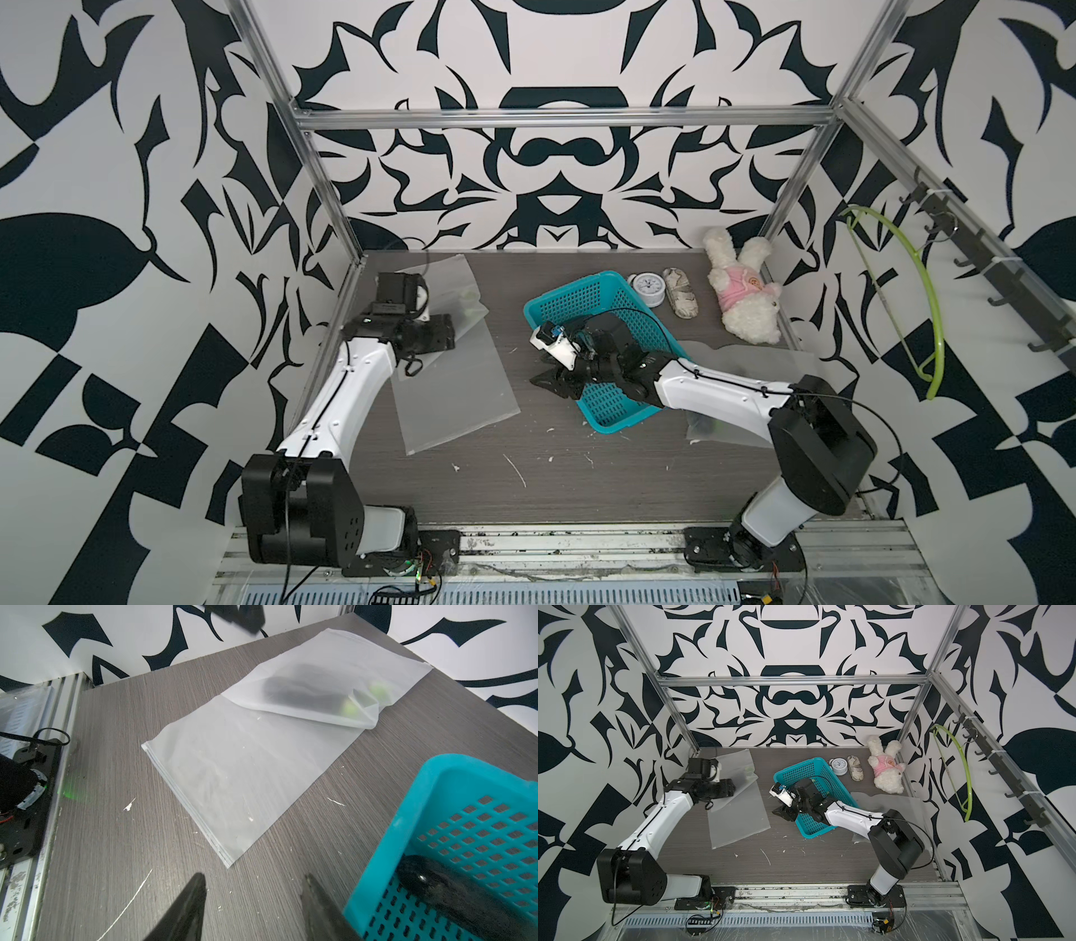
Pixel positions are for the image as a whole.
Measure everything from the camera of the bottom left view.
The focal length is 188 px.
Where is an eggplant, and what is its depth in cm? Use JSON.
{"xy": [430, 881], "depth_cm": 16.9}
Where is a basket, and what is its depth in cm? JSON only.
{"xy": [390, 832], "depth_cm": 12.9}
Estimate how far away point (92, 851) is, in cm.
24.2
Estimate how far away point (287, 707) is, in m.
0.339
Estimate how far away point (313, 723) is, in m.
0.318
